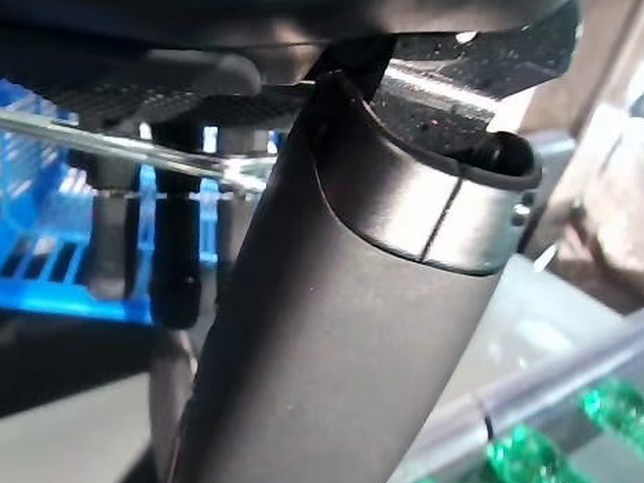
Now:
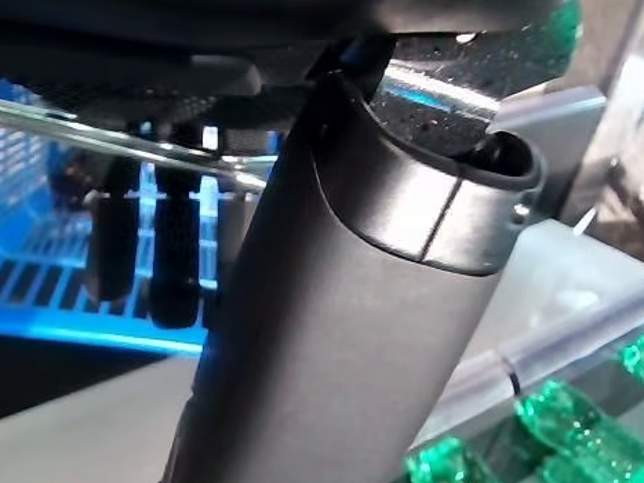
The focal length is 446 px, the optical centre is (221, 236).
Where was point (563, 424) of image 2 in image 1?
[530, 469]
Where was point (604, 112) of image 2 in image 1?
[572, 156]
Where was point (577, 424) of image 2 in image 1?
[543, 470]
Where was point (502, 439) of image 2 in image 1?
[472, 480]
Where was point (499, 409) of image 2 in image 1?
[473, 454]
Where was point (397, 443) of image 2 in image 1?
on the gripper
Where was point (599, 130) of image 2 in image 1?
[566, 173]
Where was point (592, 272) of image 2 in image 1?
[551, 307]
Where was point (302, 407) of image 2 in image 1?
moved
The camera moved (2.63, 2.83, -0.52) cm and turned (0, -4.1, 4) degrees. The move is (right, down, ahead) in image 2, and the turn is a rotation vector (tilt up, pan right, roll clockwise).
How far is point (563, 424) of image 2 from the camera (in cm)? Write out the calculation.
Match in image 1: (530, 469)
Lens distortion: small
Corrected for the turn = (530, 469) rotated by (0, 4.1, -4) degrees = (597, 458)
Shift in x = 597 − 563 = 34 px
Pixels from centre = 597 − 221 = 376 px
Depth = (focal length × move right − pixels from centre × move ahead) ÷ shift = (446 × 2.63 − 376 × (-0.52)) ÷ 34 = (1172.98 − (-195.52)) ÷ 34 = 1368.5 ÷ 34 = 40.2 cm
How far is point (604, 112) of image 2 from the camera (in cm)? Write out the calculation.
Match in image 1: (572, 156)
Lens distortion: small
Corrected for the turn = (572, 156) rotated by (0, 4.1, -4) degrees = (620, 124)
Shift in x = 620 − 604 = 16 px
Pixels from centre = 620 − 221 = 399 px
Depth = (focal length × move right − pixels from centre × move ahead) ÷ shift = (446 × 2.63 − 399 × (-0.52)) ÷ 16 = (1172.98 − (-207.48)) ÷ 16 = 1380.46 ÷ 16 = 86.3 cm
